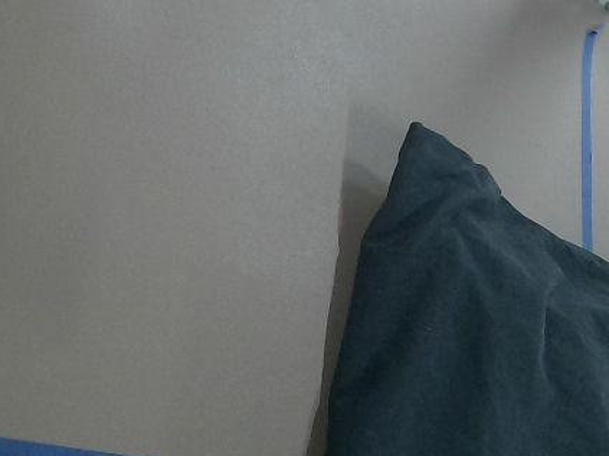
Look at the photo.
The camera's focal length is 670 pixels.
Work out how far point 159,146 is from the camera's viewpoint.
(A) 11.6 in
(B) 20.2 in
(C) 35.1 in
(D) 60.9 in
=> (A)
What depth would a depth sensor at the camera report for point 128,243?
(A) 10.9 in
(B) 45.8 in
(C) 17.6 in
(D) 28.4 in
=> (A)
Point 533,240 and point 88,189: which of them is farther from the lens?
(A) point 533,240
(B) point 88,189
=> (A)
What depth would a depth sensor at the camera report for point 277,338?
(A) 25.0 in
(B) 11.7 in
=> (B)
